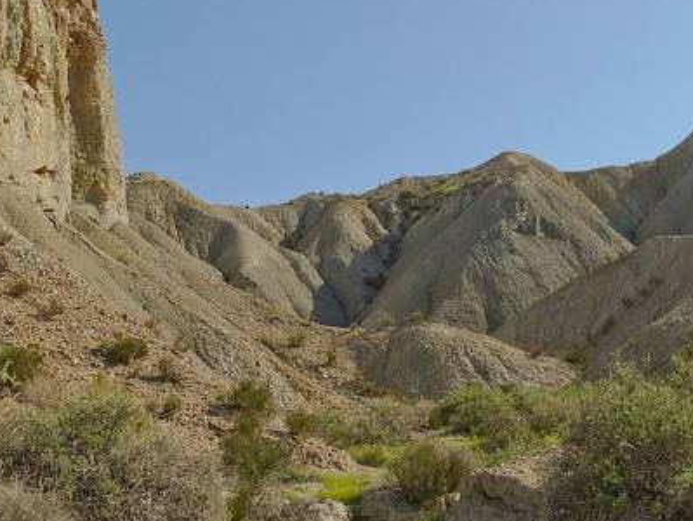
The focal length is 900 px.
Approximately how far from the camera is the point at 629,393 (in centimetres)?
961

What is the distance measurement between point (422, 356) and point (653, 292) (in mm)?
13185

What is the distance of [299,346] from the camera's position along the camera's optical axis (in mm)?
33355

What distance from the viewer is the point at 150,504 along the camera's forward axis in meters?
6.89

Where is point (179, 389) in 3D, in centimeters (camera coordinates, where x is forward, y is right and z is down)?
(1608, -304, 236)

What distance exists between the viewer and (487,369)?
3402cm

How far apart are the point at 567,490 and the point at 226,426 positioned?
7.58 meters

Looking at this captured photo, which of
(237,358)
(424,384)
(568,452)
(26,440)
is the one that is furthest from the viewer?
(424,384)

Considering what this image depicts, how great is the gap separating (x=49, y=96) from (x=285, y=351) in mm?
11847

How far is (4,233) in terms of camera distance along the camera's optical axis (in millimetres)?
18961

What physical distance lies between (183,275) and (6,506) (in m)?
29.3

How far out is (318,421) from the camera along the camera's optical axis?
62.9ft

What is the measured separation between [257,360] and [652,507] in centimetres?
1753

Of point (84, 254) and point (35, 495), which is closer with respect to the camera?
point (35, 495)

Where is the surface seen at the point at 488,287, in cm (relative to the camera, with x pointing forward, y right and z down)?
(5270, 810, 161)

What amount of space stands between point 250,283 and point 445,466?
44.3 m

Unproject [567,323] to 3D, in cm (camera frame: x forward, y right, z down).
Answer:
(4542, 1079, 319)

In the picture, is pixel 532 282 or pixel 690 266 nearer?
pixel 690 266

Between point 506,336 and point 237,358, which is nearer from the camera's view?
point 237,358

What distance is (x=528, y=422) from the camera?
54.6 feet

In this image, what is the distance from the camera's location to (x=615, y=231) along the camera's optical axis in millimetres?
63103

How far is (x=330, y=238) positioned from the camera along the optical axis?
6899 cm

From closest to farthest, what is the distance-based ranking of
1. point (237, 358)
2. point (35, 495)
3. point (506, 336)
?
point (35, 495)
point (237, 358)
point (506, 336)
